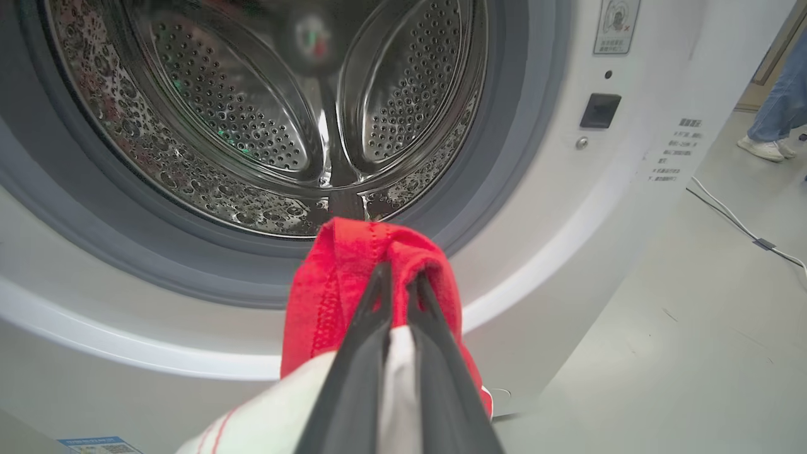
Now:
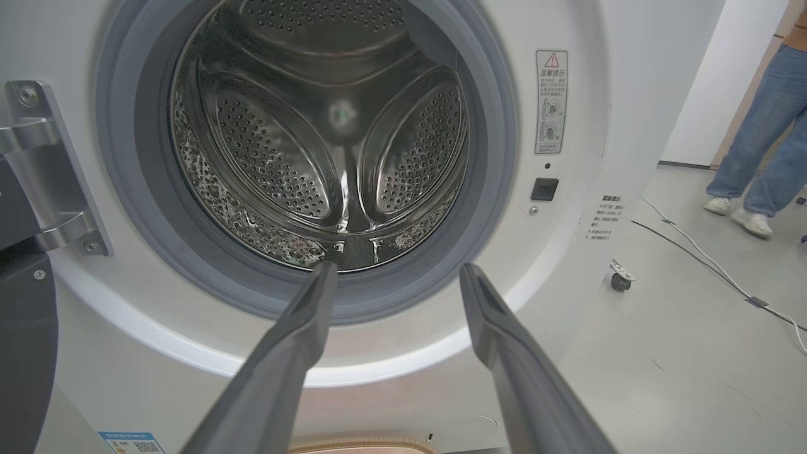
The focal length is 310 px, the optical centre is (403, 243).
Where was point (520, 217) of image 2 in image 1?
[563, 152]
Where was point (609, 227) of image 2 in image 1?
[678, 164]
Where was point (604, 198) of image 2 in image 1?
[681, 122]
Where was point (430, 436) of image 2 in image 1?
hidden
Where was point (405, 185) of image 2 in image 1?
[395, 127]
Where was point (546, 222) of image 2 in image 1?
[597, 158]
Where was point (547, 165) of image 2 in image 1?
[608, 73]
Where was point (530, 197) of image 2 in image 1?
[580, 122]
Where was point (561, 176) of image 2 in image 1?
[624, 91]
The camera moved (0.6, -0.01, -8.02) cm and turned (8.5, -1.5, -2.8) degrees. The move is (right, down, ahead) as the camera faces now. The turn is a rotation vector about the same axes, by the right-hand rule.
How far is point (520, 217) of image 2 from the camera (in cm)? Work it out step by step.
In image 1: (563, 152)
Lens distortion: small
Without the rotation = (563, 152) rotated by (-8.5, 1.5, 2.8) degrees = (572, 207)
Disparity in x = 572 - 520 = 52 px
Pixels from centre = 572 - 403 = 169 px
Depth = (focal length · move right - pixels from centre · move ahead) / disparity = (310 · 0.6 - 169 · (-8.02)) / 52 = (186 - (-1355.38)) / 52 = 1541.38 / 52 = 29.6 cm
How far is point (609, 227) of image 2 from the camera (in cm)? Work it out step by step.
In image 1: (678, 164)
Lens distortion: too large to triangulate
Depth by eye ≈ 29.7 cm
